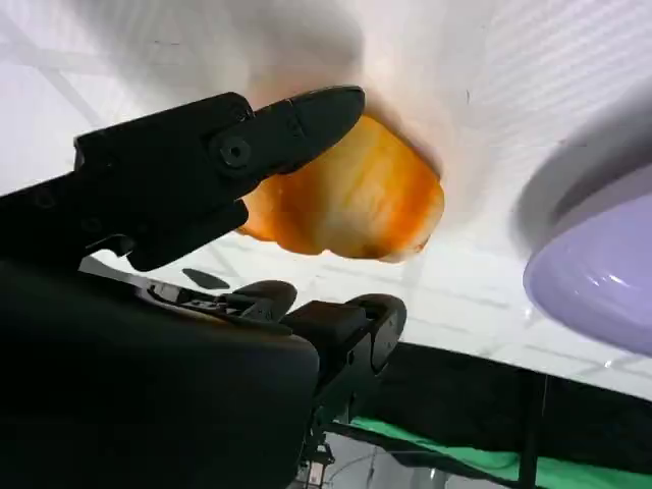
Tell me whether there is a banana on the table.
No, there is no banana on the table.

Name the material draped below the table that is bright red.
It's green, not red; looks like fabric.

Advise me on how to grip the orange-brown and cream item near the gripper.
Grip gently to avoid squashing it.

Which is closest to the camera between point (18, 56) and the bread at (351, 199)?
the bread at (351, 199)

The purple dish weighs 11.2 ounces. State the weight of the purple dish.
11.2 ounces

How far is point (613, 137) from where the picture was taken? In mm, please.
129 millimeters

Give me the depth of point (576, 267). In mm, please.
189 millimeters

